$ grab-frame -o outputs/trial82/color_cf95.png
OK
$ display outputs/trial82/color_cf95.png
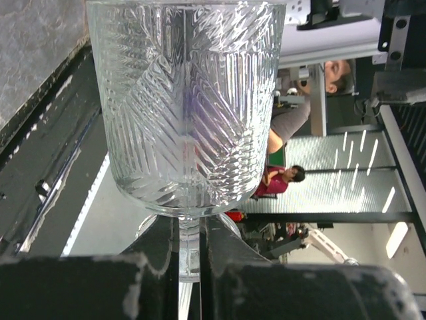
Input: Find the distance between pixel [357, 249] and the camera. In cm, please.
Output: Roughly 423 cm.
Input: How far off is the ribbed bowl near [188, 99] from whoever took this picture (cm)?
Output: Estimated at 8 cm.
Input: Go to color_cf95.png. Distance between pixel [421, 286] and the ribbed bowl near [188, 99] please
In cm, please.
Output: I get 450 cm.
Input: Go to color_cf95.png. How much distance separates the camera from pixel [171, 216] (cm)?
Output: That's 10 cm.
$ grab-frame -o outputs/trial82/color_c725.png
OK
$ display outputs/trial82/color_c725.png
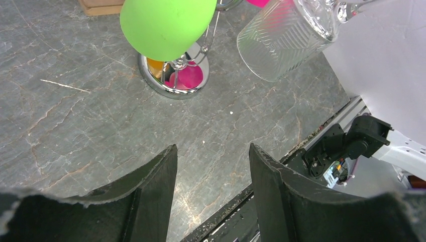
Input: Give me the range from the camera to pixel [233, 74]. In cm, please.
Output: It's roughly 52 cm from the lens.
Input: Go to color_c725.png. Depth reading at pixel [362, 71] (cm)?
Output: It's about 72 cm away.
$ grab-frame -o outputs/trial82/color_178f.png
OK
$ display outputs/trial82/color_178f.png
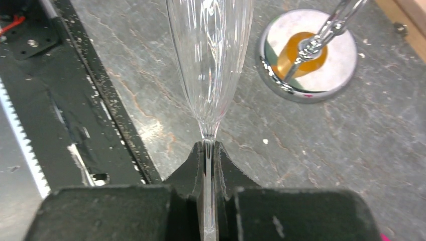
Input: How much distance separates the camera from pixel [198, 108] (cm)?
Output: I'd say 12 cm.
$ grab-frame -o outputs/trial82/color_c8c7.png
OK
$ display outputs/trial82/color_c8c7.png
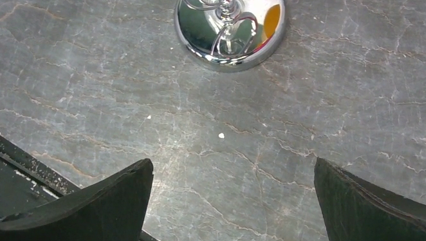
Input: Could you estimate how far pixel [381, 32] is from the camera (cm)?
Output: Pixel [381, 32] sits about 34 cm away.
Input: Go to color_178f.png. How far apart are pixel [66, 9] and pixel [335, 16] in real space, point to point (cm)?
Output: They're about 39 cm apart.
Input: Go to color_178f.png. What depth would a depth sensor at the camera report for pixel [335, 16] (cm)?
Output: 20 cm, roughly.
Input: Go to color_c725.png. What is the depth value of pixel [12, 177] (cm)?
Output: Somewhere near 29 cm.
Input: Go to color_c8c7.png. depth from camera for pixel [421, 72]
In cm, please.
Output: I'd say 32 cm.
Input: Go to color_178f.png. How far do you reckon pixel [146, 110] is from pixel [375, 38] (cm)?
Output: They're about 37 cm apart.
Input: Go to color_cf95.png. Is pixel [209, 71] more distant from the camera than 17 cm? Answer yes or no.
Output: No
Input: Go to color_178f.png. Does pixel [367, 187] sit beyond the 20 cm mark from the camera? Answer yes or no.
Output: Yes
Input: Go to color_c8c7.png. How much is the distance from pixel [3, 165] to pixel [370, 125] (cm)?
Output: About 48 cm apart.
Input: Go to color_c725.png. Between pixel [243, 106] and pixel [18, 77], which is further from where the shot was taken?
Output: I think pixel [243, 106].
